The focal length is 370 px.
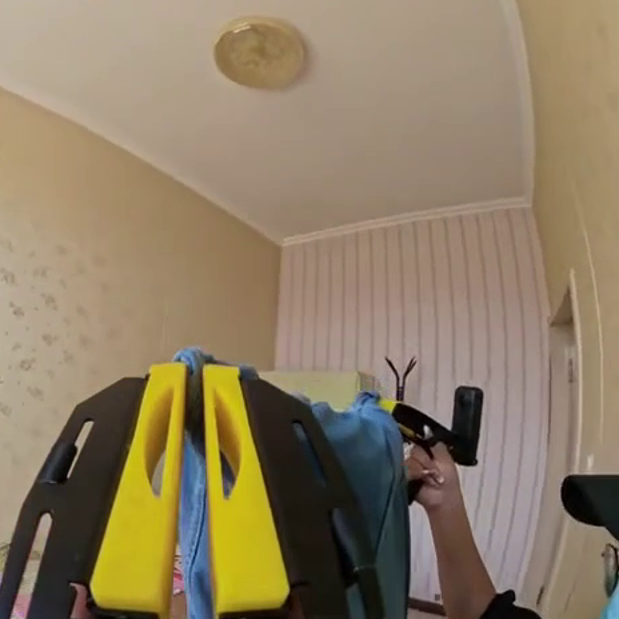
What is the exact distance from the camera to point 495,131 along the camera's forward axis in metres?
2.255

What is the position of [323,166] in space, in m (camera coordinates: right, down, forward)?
(0.137, -1.033, 2.711)

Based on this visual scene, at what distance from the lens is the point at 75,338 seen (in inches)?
72.43

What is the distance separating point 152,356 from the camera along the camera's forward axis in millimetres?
2251

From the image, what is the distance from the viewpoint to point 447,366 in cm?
288.0

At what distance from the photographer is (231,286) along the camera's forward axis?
121.24 inches

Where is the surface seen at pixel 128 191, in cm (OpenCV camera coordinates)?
(-116.7, -84.1, 231.3)

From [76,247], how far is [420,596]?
350.2cm

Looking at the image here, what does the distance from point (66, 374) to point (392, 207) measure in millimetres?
2787

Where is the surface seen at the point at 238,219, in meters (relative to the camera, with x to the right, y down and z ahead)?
(-0.600, -0.803, 3.291)

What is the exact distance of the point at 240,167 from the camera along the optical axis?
269.1cm

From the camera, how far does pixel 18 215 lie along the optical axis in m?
1.625

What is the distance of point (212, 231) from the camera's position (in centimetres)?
298.4

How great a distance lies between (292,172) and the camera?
9.128ft

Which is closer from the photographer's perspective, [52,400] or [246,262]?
[52,400]

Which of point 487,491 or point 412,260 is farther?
point 412,260

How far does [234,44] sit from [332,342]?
238.5 centimetres

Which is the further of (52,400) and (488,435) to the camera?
(488,435)

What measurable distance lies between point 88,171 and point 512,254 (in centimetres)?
312.1

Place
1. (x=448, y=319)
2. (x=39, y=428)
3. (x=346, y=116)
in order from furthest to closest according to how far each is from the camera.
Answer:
(x=448, y=319), (x=346, y=116), (x=39, y=428)

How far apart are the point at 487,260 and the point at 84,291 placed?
2937 mm

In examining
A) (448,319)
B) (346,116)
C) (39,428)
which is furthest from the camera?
(448,319)

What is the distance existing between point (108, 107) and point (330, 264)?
2.279 metres
